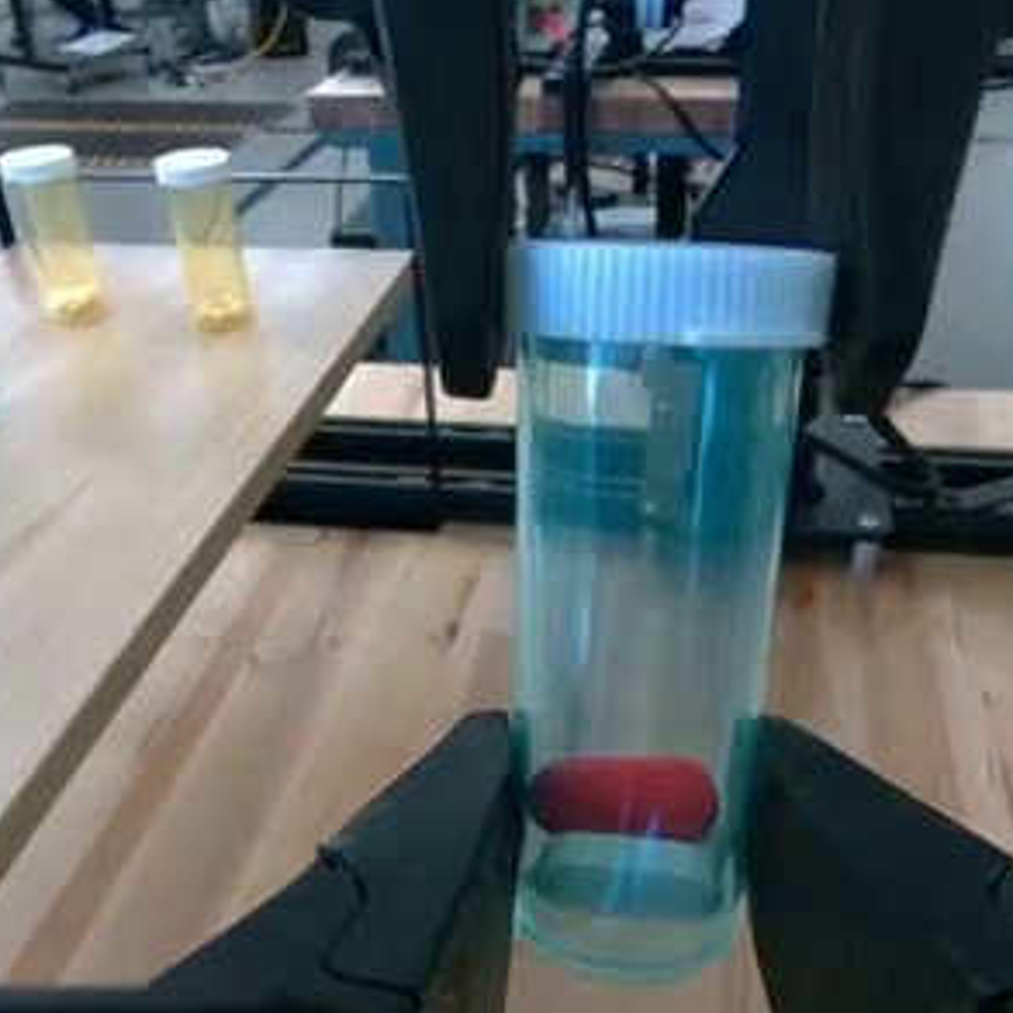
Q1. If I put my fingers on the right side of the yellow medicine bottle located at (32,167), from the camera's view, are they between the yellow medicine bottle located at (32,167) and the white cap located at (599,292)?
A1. yes

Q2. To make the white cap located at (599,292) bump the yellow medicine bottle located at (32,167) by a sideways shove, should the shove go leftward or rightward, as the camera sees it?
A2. leftward

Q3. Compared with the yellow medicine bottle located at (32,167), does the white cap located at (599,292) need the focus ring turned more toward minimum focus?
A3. yes

